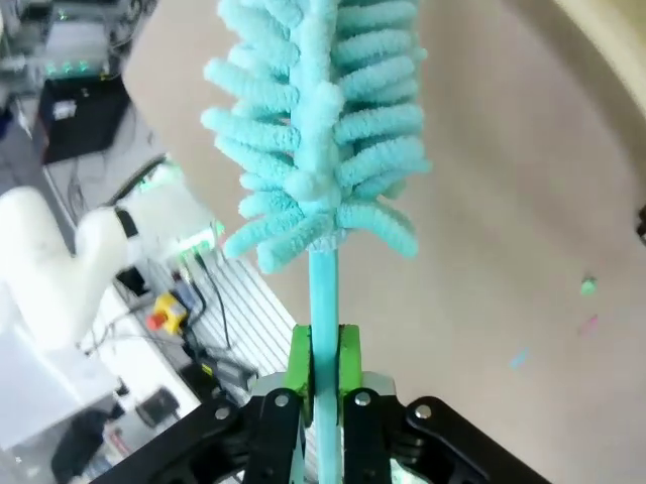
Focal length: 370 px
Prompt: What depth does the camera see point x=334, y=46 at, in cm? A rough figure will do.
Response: 10cm from the camera.

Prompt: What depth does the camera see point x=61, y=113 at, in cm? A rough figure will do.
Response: 139cm from the camera.

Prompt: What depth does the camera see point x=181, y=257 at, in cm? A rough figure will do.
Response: 66cm from the camera.

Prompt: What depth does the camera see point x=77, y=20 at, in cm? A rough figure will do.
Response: 128cm from the camera.

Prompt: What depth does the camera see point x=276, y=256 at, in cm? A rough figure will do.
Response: 10cm from the camera.

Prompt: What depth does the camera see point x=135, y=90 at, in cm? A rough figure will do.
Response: 48cm from the camera.

